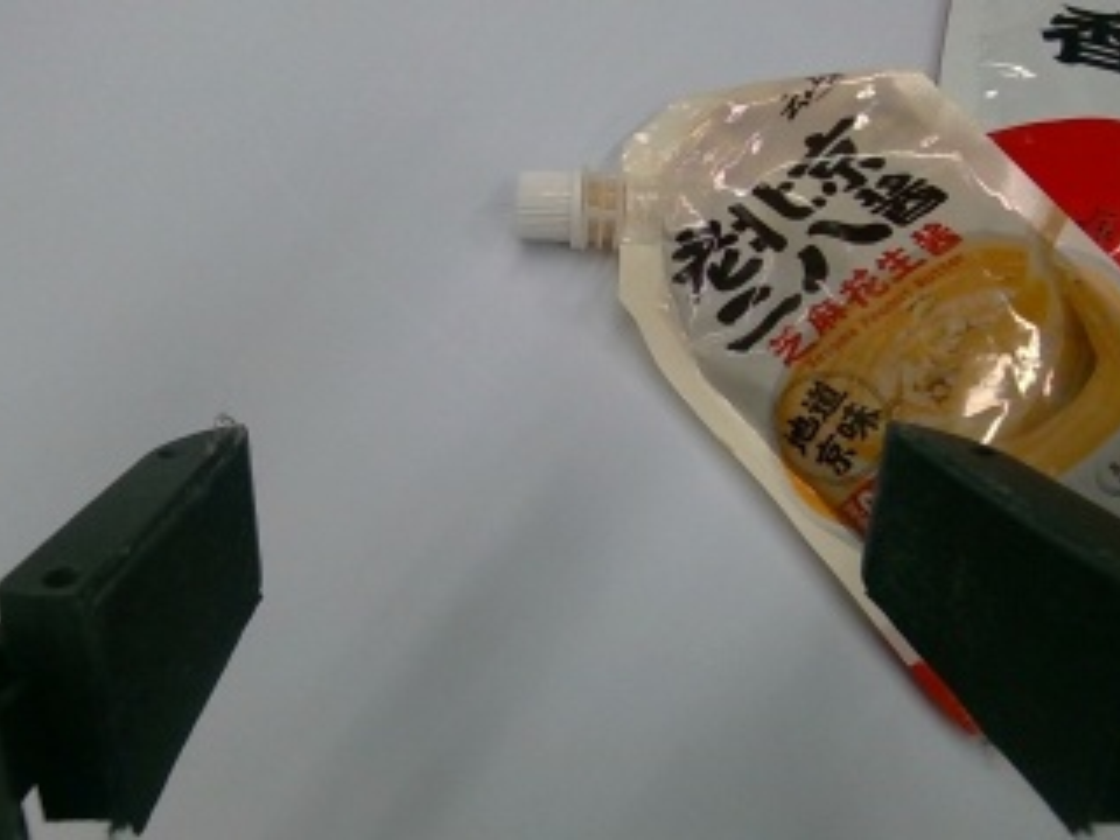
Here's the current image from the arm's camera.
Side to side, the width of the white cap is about 0.017 metres.
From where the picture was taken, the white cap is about 0.191 metres away.
